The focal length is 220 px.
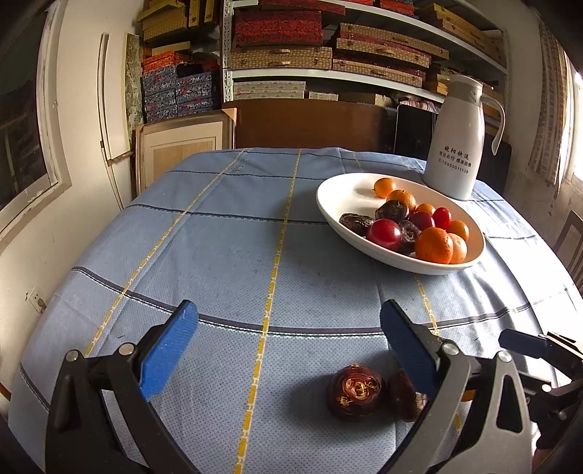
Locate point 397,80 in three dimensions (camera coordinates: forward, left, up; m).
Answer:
(0.893, -0.600, 0.883)

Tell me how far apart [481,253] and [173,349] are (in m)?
0.306

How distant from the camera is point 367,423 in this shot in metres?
0.108

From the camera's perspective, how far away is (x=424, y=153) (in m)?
1.030

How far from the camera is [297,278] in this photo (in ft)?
0.732

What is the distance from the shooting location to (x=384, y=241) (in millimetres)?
212

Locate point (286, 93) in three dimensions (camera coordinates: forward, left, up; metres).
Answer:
(1.039, 0.009, 0.801)

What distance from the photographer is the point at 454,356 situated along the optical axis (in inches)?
2.31

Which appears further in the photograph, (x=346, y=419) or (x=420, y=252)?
(x=420, y=252)

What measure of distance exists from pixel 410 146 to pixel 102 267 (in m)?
1.337

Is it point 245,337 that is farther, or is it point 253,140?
point 253,140

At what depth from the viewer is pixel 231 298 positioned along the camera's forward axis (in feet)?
0.654

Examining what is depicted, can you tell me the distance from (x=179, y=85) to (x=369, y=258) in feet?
4.735

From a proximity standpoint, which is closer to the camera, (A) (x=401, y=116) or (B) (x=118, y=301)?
(B) (x=118, y=301)

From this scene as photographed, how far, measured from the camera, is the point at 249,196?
14.43 inches

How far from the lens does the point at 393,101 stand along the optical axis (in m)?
1.050

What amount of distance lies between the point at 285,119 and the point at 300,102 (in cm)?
12.6

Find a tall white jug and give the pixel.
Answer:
(457,140)
